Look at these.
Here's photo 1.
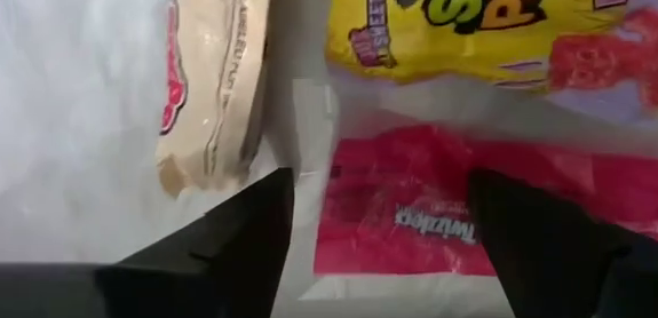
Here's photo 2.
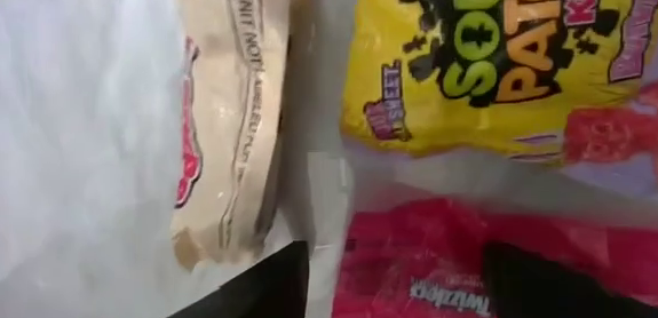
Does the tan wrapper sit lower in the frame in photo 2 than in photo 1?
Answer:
yes
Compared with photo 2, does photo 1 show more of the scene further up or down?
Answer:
down
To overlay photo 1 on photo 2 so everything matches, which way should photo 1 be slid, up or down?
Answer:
down
